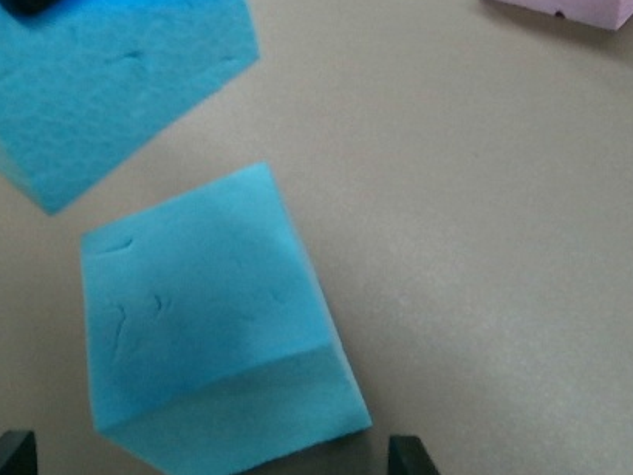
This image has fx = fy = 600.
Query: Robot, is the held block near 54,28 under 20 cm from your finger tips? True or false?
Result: true
